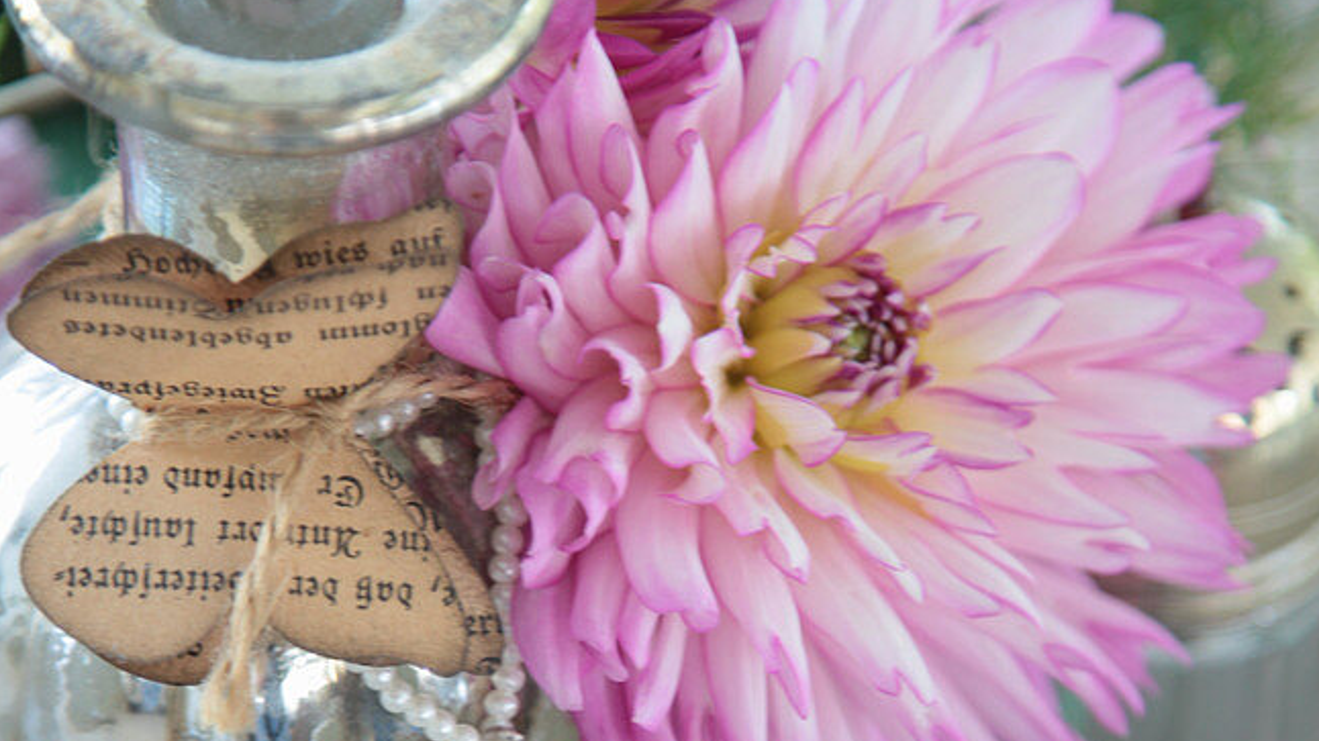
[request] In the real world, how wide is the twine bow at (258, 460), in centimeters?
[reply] About 5.3 cm, judging by the image.
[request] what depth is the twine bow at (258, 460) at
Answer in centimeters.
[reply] Depth: 45.9 cm.
